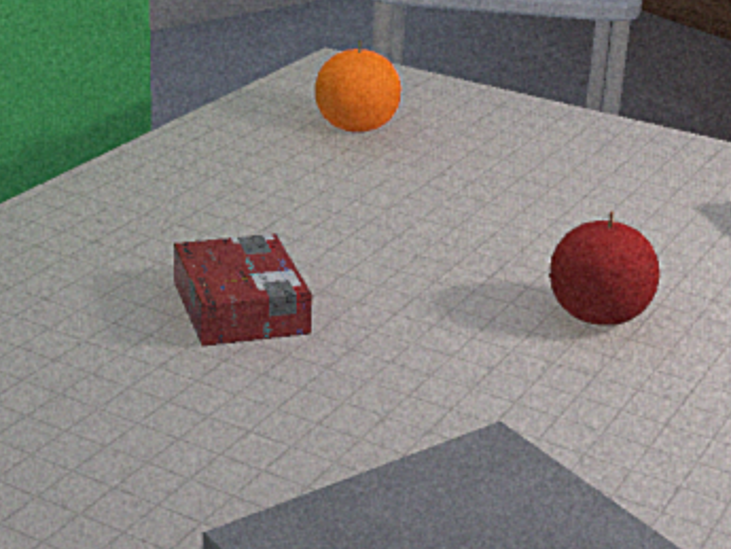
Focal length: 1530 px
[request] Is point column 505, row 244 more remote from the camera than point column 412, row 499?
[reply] Yes
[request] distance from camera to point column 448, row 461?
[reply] Depth: 76.3 cm.
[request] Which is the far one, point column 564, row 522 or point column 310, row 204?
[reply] Point column 310, row 204 is further.
